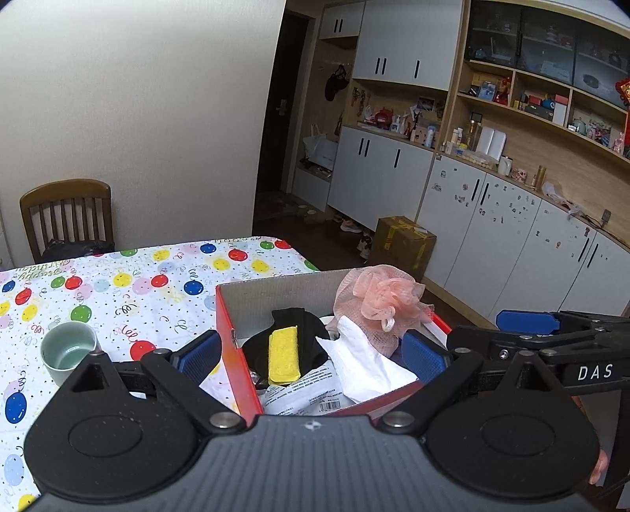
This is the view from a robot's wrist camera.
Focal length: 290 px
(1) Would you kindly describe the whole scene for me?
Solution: A black gripper with blue pads is in front of a table with a festive patterned cover, where a cup and an open box of assorted items sit. Behind it are a plain pale wall, a doorway, and a long run of white cabinets with wooden shelves holding many small items. A cardboard box stands on the floor near the cabinets.
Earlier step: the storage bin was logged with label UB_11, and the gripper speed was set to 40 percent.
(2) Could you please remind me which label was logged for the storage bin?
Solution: UB_11
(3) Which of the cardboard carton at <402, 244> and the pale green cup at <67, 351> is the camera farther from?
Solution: cardboard carton
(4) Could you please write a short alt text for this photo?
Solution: A robot gripper faces an open box of mixed household items on a table with a colourful balloon-patterned cover.
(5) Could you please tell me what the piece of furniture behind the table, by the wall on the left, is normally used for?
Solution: Sitting on
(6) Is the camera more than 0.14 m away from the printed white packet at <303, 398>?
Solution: Yes.
